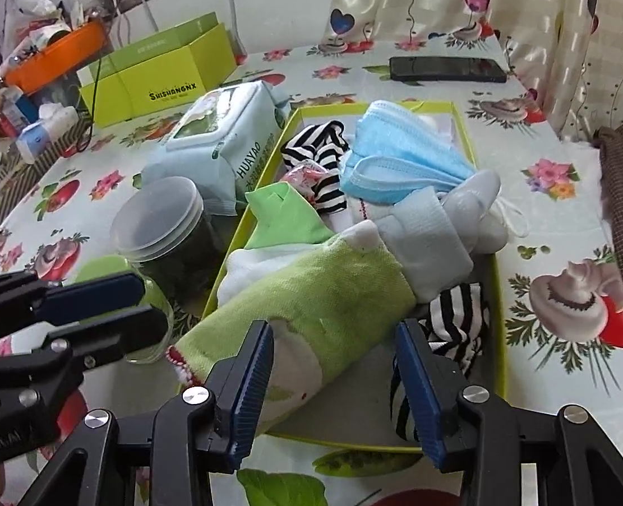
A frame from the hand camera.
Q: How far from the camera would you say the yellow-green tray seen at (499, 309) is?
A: 14.7 cm.
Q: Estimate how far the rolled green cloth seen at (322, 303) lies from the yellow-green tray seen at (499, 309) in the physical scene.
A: 8.6 cm.
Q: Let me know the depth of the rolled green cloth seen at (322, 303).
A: 14.1 cm.
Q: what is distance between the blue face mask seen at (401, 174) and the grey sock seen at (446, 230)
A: 3.9 cm.
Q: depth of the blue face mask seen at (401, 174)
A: 17.1 cm.
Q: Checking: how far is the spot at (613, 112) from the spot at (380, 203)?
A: 66.3 cm.
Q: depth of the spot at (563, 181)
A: 22.9 cm.
